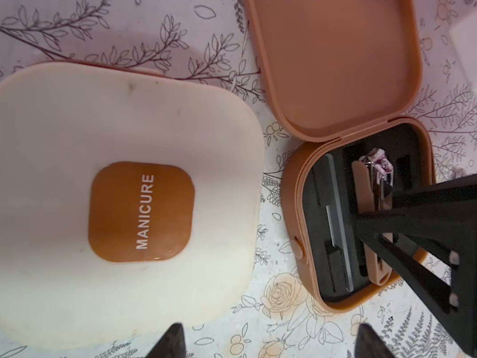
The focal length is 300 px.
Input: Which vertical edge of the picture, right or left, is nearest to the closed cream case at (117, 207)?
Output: left
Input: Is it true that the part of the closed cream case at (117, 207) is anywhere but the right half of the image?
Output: yes
